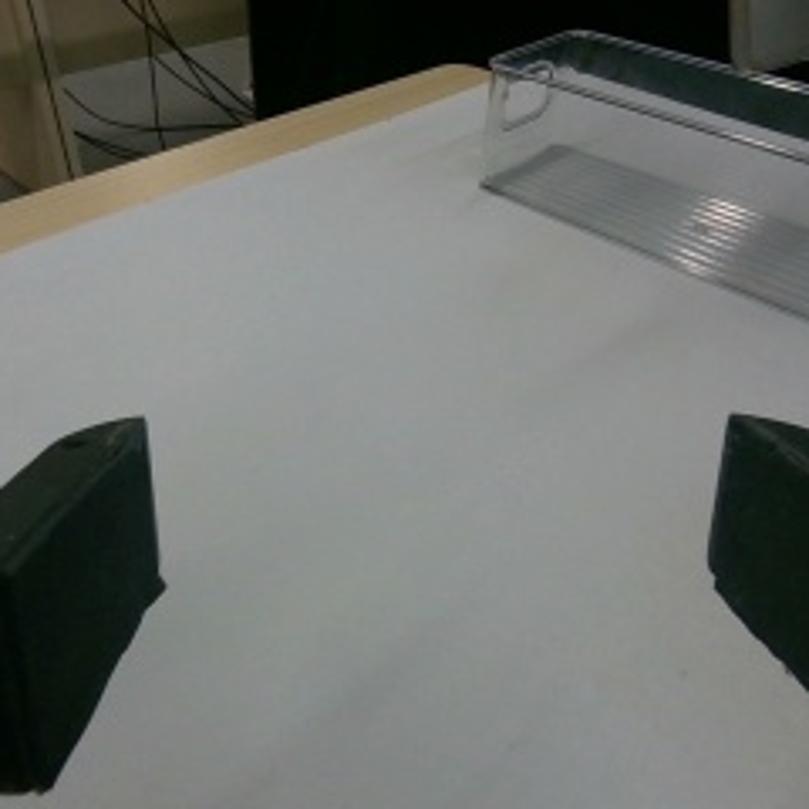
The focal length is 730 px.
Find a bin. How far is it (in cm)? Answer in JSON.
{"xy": [780, 176], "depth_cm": 36.2}
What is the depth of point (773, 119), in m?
0.378
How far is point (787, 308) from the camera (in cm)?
36.1
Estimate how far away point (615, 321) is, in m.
0.351
